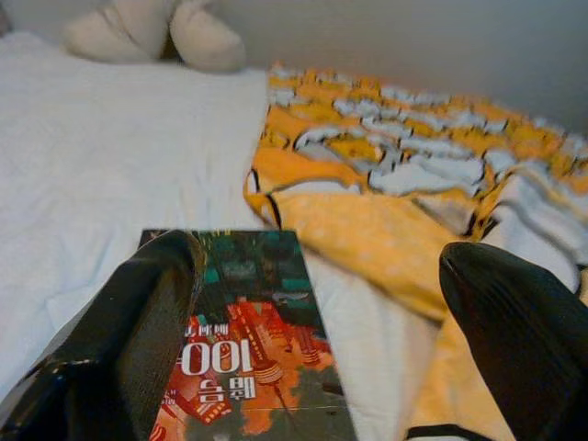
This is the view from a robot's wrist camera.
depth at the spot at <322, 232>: 37 cm
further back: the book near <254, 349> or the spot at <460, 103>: the spot at <460, 103>
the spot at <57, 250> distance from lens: 33 cm
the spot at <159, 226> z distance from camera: 38 cm
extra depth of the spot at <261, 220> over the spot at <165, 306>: 33 cm
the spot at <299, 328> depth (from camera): 27 cm
